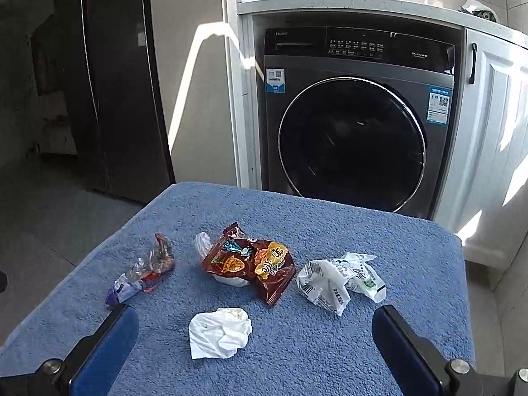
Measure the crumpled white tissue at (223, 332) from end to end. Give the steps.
Real size ≈ 6.6 cm
Endpoints: (188, 333), (251, 332)
Size in the image = √((251 - 188)² + (333 - 332)²) = 63 px
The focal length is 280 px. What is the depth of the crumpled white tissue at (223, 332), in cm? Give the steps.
Distance from the camera = focal length · real size / size in the image = 280 · 6.6 / 63 = 29.3 cm
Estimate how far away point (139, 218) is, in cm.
51.2
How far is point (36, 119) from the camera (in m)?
2.648
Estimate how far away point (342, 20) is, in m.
0.631
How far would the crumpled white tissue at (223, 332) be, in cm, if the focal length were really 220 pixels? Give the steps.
Distance from the camera = focal length · real size / size in the image = 220 · 6.6 / 63 = 23.0 cm
